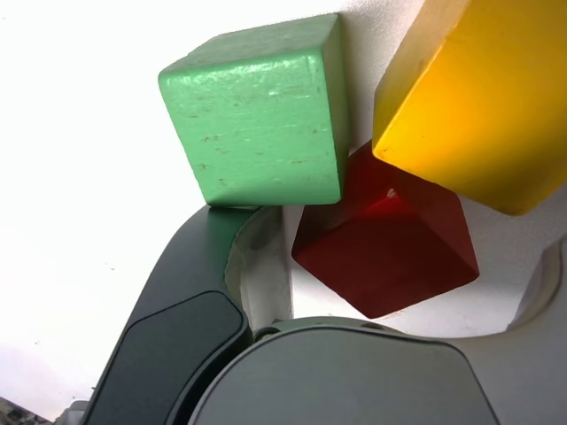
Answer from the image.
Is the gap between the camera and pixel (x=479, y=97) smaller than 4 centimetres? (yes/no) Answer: no
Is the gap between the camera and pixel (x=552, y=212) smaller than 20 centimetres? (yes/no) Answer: yes
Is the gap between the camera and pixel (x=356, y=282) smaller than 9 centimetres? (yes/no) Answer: no
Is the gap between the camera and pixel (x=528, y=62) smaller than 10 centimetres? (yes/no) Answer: yes
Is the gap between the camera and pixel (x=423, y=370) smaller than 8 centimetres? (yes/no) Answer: yes
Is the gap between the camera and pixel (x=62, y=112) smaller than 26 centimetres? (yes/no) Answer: yes
